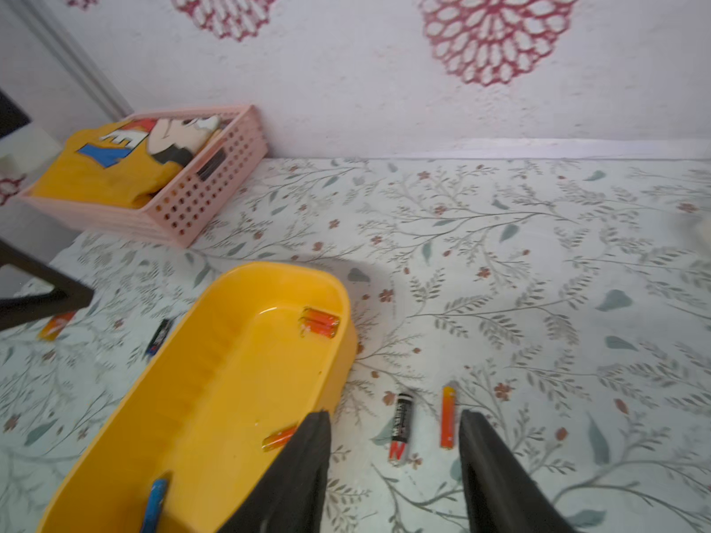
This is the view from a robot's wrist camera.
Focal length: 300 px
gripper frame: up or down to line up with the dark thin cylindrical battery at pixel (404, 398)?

In the gripper's own frame, the vertical direction toward the dark thin cylindrical battery at pixel (404, 398) is down.

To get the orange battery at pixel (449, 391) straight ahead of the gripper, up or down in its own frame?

To aim directly at the orange battery at pixel (449, 391), the end effector must shift, in its own frame, down.

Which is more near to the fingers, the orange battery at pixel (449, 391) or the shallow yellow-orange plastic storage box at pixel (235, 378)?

Looks like the orange battery.

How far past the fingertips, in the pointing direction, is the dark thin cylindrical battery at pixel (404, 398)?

About 0.114 m.

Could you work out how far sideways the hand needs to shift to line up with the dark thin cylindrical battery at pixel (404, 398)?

0.008 m to the right, roughly.

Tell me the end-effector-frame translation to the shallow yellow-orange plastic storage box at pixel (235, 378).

It's 0.164 m to the left, 0.149 m down and 0.159 m forward in the gripper's frame.

